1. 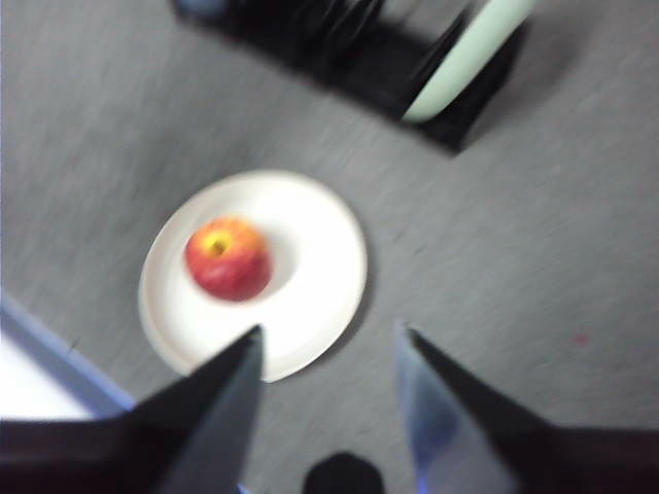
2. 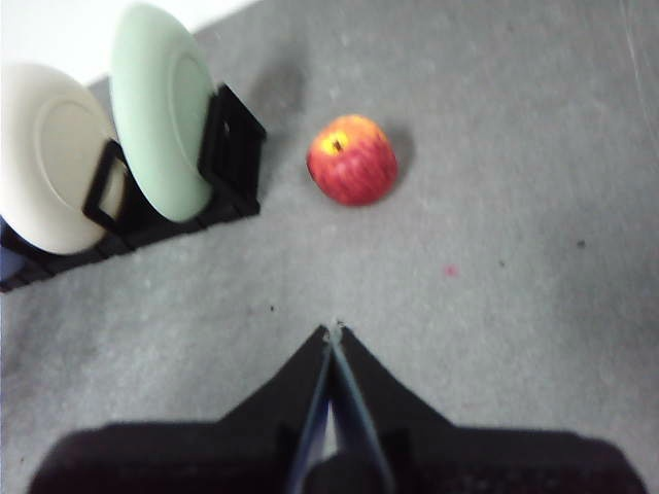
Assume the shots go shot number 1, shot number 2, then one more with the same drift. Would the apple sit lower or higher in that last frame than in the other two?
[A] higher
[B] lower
[A] higher
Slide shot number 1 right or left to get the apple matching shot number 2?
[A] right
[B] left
[A] right
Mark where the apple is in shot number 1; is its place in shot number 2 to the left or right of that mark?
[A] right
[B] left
[A] right
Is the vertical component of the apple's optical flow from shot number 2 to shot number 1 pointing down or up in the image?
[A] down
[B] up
[A] down
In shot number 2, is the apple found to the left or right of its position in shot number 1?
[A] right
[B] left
[A] right
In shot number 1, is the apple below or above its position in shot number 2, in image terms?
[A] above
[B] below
[B] below
